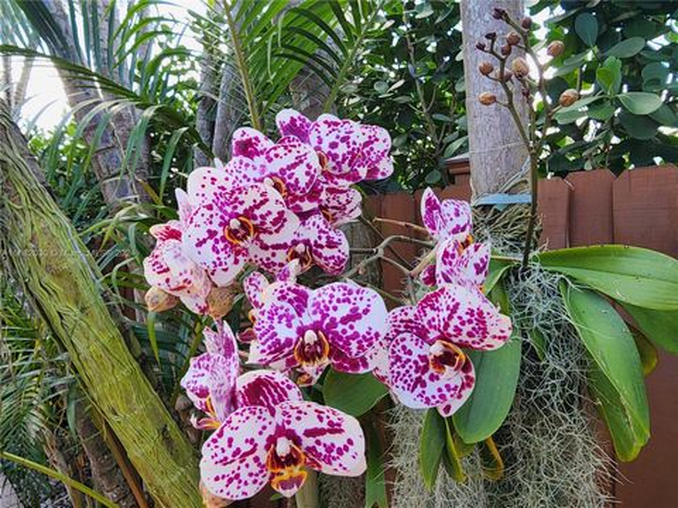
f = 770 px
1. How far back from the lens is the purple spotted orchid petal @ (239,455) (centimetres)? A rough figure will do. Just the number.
43
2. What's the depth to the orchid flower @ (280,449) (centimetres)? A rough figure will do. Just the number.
44
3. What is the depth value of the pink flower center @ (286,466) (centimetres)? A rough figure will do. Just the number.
44
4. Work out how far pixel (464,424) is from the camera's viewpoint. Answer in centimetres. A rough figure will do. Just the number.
48
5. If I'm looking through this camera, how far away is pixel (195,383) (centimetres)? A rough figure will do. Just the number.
50
